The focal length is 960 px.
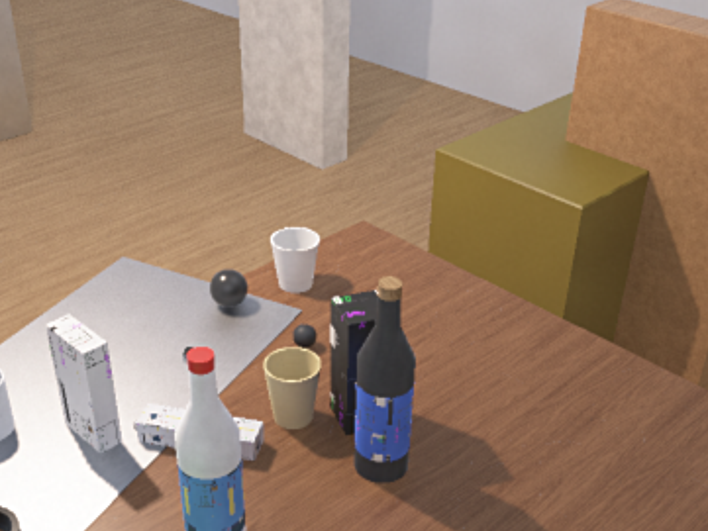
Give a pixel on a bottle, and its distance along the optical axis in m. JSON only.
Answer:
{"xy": [385, 392], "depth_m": 1.220}

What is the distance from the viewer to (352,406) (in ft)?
4.459

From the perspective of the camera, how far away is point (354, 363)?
1320 millimetres

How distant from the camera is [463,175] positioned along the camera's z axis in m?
2.156

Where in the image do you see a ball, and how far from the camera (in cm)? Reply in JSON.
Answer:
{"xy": [228, 289], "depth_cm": 162.4}

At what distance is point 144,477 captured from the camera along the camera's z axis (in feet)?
4.263

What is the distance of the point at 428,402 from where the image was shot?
4.774ft

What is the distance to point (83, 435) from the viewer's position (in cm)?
135.5

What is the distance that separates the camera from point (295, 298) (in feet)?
5.572
